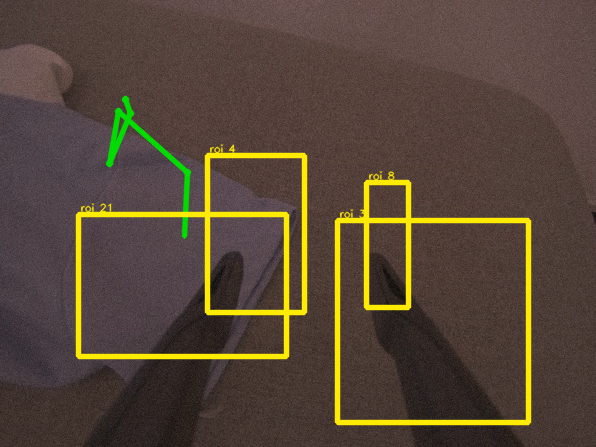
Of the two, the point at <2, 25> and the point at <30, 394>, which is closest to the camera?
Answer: The point at <30, 394>.
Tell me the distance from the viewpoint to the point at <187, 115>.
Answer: About 24.8 centimeters.
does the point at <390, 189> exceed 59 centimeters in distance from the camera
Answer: No.
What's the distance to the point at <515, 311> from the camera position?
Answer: About 21.8 centimeters.
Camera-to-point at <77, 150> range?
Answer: About 21.5 centimeters.
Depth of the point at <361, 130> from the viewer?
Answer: About 26.9 centimeters.
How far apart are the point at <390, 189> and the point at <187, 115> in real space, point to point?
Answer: About 17.5 centimeters.
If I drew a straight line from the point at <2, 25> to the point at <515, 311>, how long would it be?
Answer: About 51.3 centimeters.
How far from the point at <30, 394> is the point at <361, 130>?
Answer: About 28.8 centimeters.
